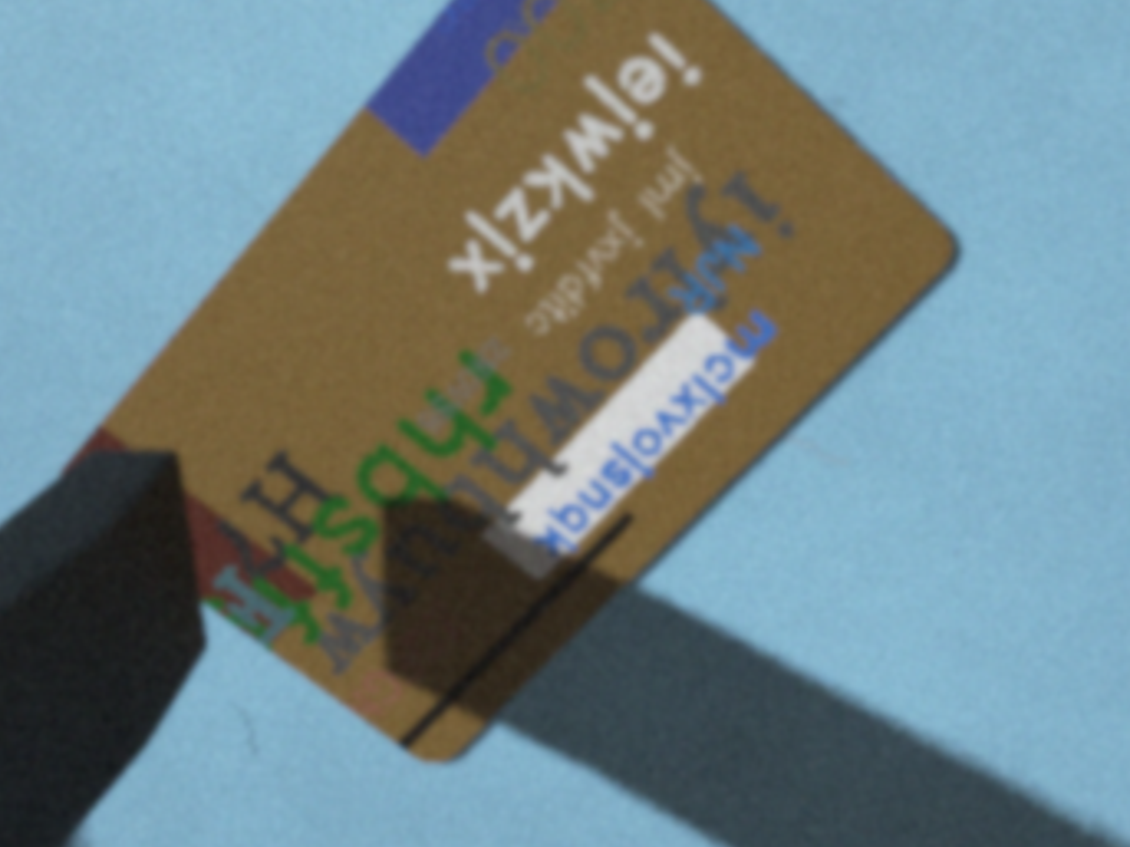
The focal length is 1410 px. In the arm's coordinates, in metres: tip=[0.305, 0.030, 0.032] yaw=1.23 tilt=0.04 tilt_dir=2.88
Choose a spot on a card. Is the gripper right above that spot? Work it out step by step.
Card: pixel (518, 327)
Going straight down, the gripper lands at: (701, 488)
Gap right in the image ~ -0.019 m
Gap up in the image ~ 0.019 m
Image right, in the arm's axes = (cos(yaw), sin(yaw)) = (cos(1.23), sin(1.23)) = (0.334, 0.942)
Image up, in the arm's axes = (-sin(yaw), cos(yaw)) = (-0.942, 0.334)
Move = gap right * image right + gap up * image up = -0.019 * (0.334, 0.942) + 0.019 * (-0.942, 0.334) = (-0.024, -0.012) m
Target = tip + move = (0.305, 0.030) + (-0.024, -0.012) = (0.281, 0.018) m
Distance to move = sqrt((-0.024)**2 + (-0.012)**2) = 0.027 m
Lined up (within 0.02 m)? 0.027 >= 0.02, so no
